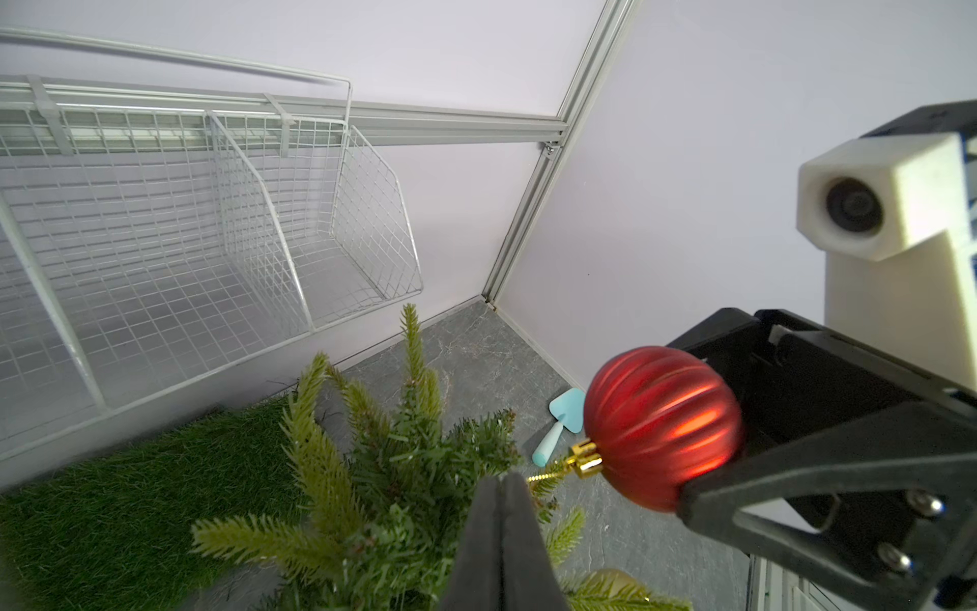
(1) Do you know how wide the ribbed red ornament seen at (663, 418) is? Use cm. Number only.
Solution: 5.1
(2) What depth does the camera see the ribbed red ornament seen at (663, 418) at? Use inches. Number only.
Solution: 4.3
